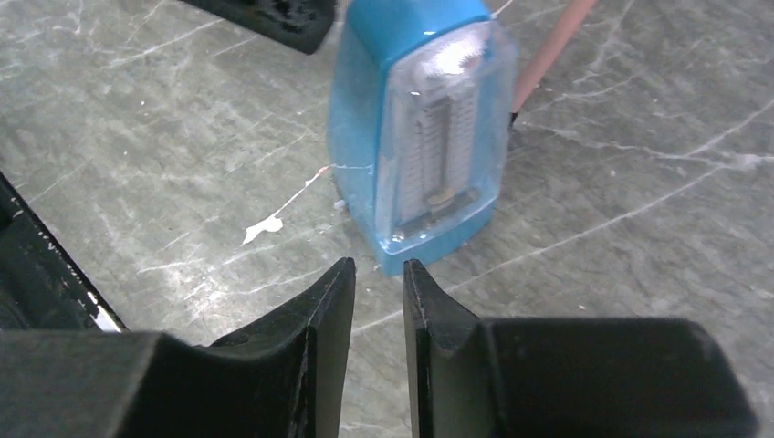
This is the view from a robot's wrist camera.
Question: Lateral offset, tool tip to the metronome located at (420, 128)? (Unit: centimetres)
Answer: It's 1.5 centimetres right.

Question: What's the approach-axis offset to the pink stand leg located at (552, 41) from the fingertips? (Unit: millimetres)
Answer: 172 millimetres more.

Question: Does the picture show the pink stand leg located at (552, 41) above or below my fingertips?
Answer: The pink stand leg located at (552, 41) appears above the fingertips in the picture.

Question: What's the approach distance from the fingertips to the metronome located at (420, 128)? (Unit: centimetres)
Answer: Something like 2.8 centimetres.

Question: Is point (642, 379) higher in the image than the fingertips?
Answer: No.

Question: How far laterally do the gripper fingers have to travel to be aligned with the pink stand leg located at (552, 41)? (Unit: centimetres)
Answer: 10.8 centimetres right, roughly.

